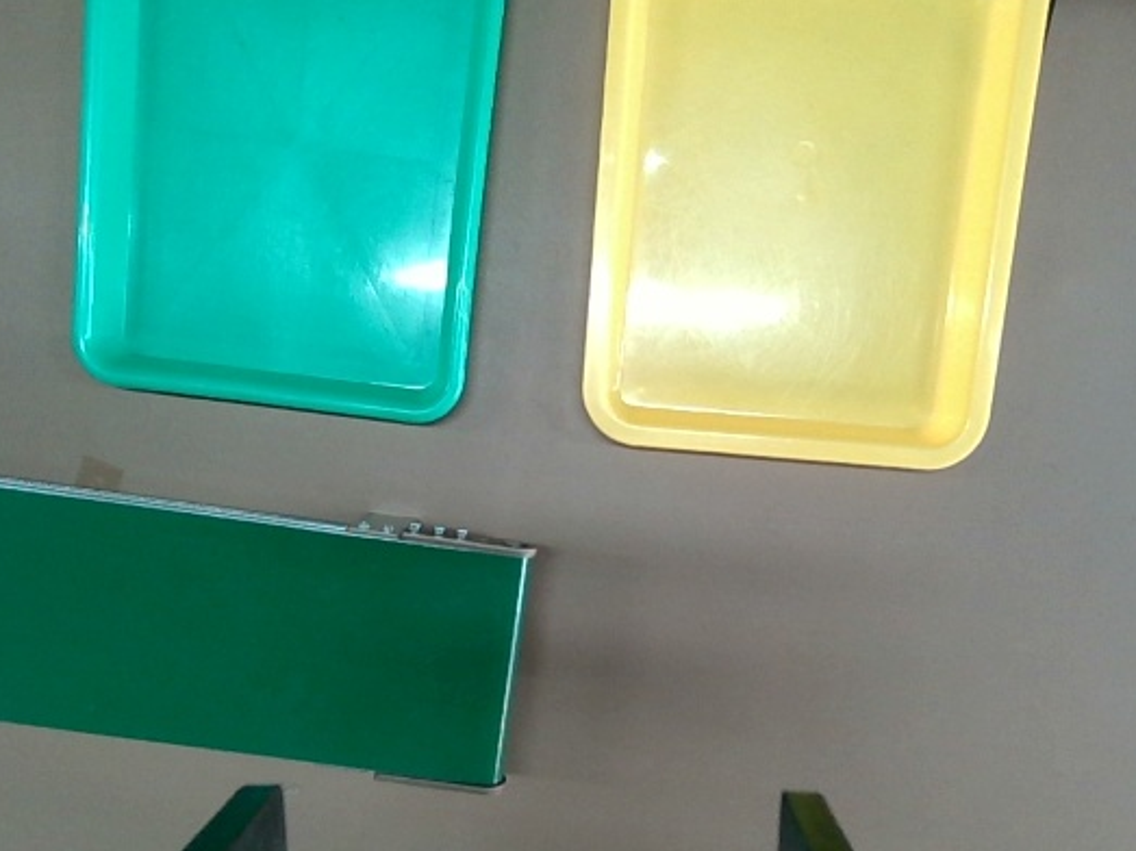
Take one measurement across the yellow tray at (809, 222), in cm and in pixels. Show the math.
Actual size ~ 26.6 cm
Opposite edges: (595, 199), (1015, 229)
Size in pixels = sqrt((1015 - 595)**2 + (229 - 199)**2) = 421 px
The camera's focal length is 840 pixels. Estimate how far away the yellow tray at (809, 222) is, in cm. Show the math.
Distance from the camera = focal length * actual size / size in pixels = 840 * 26.6 / 421 = 53.1 cm
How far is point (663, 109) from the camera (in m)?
0.54
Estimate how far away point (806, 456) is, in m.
0.55
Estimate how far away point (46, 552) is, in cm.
50.8
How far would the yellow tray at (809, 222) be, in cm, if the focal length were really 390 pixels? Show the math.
Distance from the camera = focal length * actual size / size in pixels = 390 * 26.6 / 421 = 24.6 cm
